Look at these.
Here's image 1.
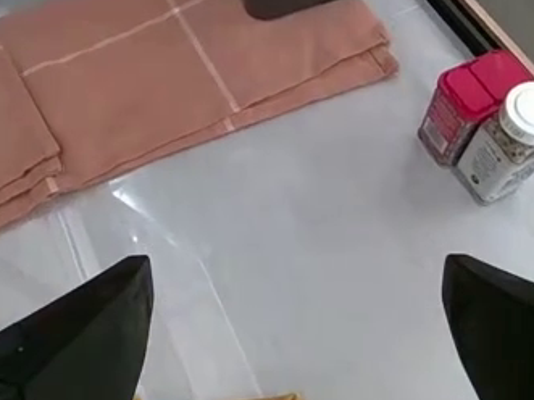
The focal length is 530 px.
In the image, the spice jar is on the right.
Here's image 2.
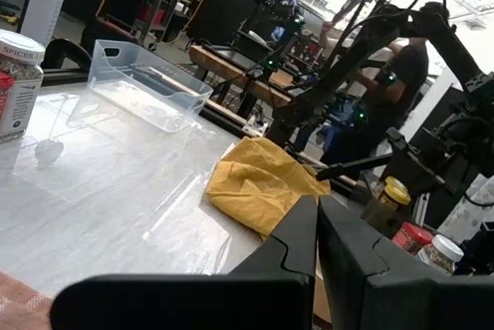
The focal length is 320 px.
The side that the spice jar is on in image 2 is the left.
